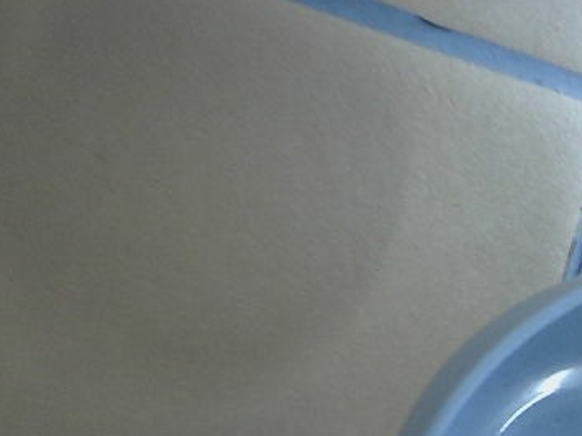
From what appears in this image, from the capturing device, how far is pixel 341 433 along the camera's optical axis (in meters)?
0.274

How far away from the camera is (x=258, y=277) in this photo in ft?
0.820

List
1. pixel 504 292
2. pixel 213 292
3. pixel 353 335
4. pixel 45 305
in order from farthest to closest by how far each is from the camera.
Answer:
1. pixel 504 292
2. pixel 353 335
3. pixel 213 292
4. pixel 45 305

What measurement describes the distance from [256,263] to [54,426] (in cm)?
7.7

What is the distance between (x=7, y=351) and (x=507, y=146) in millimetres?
184

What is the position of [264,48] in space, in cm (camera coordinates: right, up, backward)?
(-0.8, 5.3, -23.7)

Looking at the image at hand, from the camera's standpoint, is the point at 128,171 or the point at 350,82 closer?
the point at 128,171

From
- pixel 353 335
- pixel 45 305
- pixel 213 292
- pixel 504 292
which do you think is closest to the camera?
pixel 45 305

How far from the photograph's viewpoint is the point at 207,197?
0.238m

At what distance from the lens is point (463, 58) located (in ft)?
0.878

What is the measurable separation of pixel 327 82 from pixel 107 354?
0.109 meters

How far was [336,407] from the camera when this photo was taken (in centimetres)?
27.1

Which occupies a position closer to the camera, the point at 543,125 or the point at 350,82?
the point at 350,82

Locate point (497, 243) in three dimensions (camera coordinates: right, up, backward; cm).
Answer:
(7.8, -1.0, -28.8)

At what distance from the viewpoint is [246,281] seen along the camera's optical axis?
0.815ft

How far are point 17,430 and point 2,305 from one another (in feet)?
0.123

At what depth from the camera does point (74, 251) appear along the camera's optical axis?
0.225 m

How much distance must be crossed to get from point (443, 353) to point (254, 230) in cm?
9.2

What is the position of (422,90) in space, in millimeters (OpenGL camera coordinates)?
(46, 44, -263)

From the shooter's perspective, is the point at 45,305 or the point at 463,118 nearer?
the point at 45,305

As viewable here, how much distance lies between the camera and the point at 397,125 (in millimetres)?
261

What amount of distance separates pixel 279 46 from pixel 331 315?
9.3cm

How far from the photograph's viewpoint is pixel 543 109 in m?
0.286
